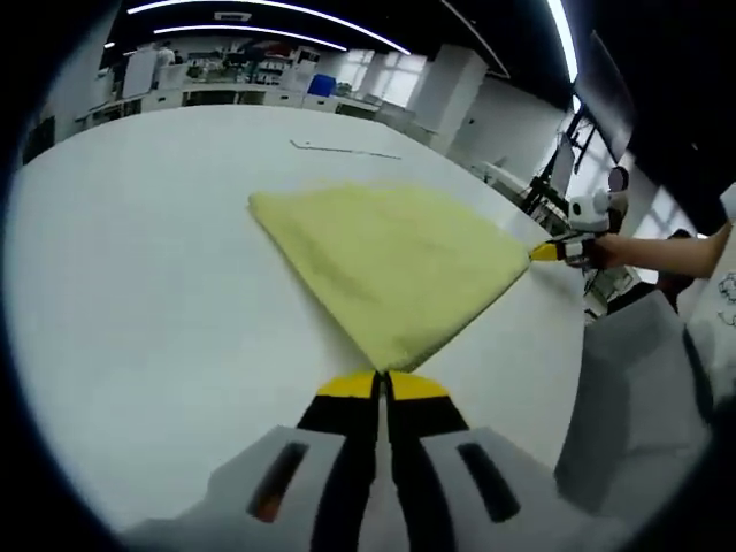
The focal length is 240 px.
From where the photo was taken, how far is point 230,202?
21.3 centimetres

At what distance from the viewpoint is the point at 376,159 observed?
50.8cm

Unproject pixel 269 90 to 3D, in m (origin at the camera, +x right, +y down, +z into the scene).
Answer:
(-1.005, -1.652, 1.601)

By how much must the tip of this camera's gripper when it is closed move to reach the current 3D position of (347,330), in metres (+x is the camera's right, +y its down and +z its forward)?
(-0.018, -0.011, 0.029)

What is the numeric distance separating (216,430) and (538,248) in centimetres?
46.0

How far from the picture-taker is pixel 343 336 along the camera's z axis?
0.15 meters

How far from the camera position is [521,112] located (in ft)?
11.62

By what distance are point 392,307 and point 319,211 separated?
5.34 inches

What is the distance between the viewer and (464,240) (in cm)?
31.5

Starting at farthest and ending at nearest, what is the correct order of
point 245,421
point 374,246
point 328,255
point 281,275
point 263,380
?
point 374,246 > point 328,255 > point 281,275 > point 263,380 > point 245,421

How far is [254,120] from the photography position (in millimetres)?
510

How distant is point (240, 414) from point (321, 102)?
2636 mm

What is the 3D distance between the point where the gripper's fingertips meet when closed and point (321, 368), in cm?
3.2

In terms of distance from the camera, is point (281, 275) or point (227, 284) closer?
point (227, 284)

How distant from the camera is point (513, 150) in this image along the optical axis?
154.19 inches

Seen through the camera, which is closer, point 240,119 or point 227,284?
point 227,284

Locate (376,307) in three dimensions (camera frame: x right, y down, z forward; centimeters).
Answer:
(-0.2, 2.6, 17.0)

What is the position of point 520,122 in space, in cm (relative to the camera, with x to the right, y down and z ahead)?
(285.9, -299.9, 363.0)

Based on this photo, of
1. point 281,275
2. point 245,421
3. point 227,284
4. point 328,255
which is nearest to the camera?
point 245,421

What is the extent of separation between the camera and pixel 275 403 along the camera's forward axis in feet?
0.34

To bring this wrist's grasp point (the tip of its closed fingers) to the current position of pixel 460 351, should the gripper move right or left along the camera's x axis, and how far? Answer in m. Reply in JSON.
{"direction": "right", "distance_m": 0.067}

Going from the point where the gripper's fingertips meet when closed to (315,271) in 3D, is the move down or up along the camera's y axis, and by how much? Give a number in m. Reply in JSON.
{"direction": "up", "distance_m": 0.049}

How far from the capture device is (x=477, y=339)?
19.3cm

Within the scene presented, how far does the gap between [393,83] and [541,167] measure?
375.5 cm

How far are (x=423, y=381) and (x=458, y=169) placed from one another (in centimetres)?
88.5

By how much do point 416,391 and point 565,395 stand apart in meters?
0.21

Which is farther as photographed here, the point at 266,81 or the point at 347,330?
the point at 266,81
